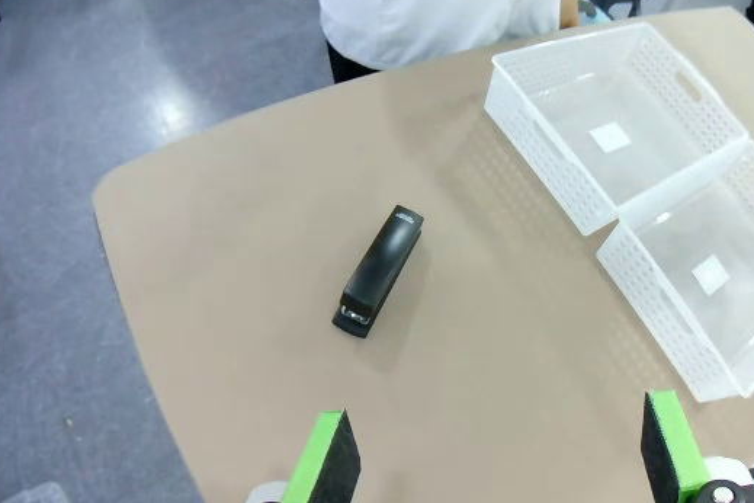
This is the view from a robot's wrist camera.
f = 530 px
Prompt: Would a rightward swipe starting at the small white label at pixel (709,272), as seen by the camera, head toward the black stapler at pixel (374,279)?
A: yes
B: no
Response: B: no

Prompt: With the origin at the small white label at pixel (709,272) and x increasing to the left in the image, is the black stapler at pixel (374,279)'s x coordinate negative or positive?
A: positive
B: negative
Response: A: positive

